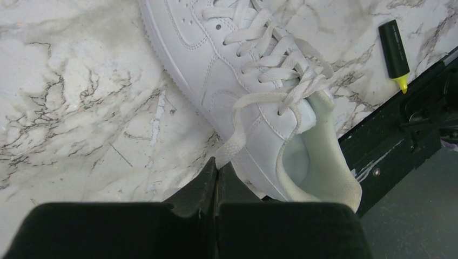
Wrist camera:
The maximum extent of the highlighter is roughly 10.0 centimeters.
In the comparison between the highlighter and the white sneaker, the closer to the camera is the white sneaker.
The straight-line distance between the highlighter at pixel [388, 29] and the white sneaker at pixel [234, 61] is 25.5 centimeters.
